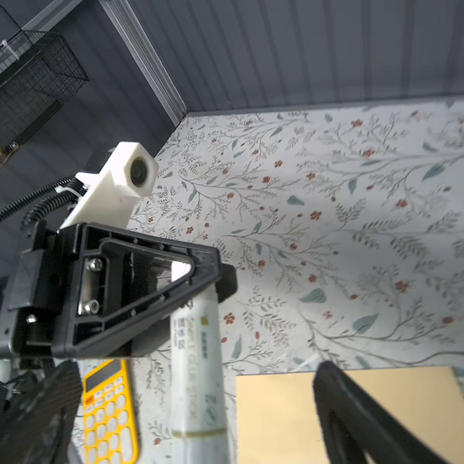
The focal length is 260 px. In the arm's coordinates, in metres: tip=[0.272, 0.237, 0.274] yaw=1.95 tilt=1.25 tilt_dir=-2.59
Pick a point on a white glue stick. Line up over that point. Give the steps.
White glue stick: at (199, 411)
Where the gripper would land: (225, 391)
Offset right in the image ~ -0.010 m
Offset up in the image ~ -0.007 m
Image right, in the arm's axes = (cos(yaw), sin(yaw)) = (cos(1.95), sin(1.95)) = (-0.370, 0.929)
Image up, in the arm's axes = (-sin(yaw), cos(yaw)) = (-0.929, -0.370)
Move = offset right * image right + offset up * image up = -0.010 * (-0.370, 0.929) + (-0.007) * (-0.929, -0.370) = (0.010, -0.007) m
Goal = tip + move = (0.272, 0.237) + (0.010, -0.007) = (0.282, 0.230) m
Distance to move = sqrt(0.010**2 + (-0.007)**2) = 0.012 m
Already lined up (within 0.02 m)? 0.012 < 0.02, so yes
